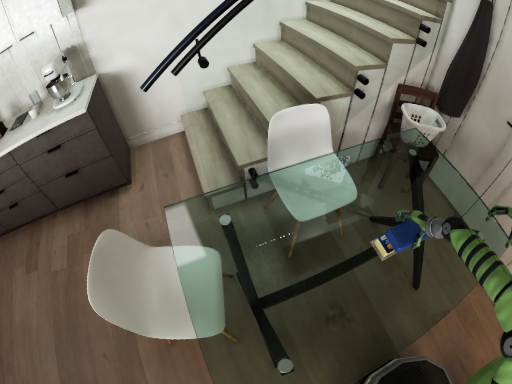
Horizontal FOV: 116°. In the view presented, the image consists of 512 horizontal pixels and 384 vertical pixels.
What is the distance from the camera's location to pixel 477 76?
3.846ft

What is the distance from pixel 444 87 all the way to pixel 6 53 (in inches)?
140.42

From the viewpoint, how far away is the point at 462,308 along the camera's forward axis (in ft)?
4.246

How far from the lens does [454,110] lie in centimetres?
147.7

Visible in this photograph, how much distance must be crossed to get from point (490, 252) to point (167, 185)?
2154 millimetres

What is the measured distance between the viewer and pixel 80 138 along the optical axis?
1.515 m

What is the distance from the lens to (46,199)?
1722mm

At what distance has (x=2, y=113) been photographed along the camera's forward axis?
1424mm

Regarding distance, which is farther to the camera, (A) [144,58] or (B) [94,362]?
(A) [144,58]

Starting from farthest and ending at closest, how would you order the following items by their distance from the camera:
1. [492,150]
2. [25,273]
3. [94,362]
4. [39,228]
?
1. [39,228]
2. [25,273]
3. [492,150]
4. [94,362]

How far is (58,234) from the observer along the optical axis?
1.806 m

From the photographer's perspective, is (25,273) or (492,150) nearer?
(492,150)

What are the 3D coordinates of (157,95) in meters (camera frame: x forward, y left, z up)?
(2.131, 0.921, 0.903)

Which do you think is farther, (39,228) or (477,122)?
(39,228)

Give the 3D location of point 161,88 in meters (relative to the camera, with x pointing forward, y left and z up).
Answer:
(2.095, 0.872, 0.955)

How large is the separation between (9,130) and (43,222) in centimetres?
98.6

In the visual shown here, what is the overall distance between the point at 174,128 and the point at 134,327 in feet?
6.673

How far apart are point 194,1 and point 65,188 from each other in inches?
74.60

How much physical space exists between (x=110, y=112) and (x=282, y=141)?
5.305ft

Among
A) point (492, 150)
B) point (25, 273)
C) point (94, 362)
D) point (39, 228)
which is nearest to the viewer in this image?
point (94, 362)

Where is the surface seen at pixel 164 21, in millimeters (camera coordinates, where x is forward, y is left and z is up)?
(1634, 740, 1380)

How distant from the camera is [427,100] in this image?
1.772 meters

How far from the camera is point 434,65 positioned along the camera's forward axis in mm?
1544
